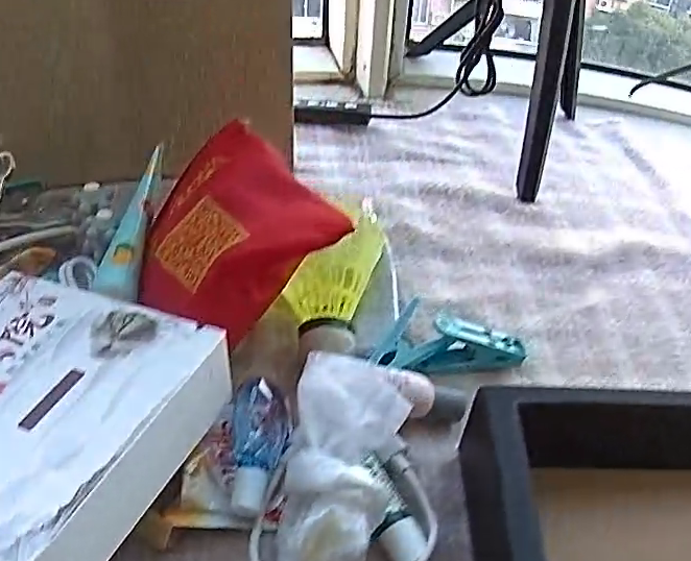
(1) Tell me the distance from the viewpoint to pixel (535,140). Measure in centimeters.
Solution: 41.5 centimeters
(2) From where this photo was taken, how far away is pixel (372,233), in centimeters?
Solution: 33.5 centimeters
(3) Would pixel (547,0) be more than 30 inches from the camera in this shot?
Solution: No
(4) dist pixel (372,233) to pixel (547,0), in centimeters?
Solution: 22.7 centimeters
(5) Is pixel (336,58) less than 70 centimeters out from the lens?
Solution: Yes
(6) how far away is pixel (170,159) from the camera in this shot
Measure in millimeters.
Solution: 407 millimeters
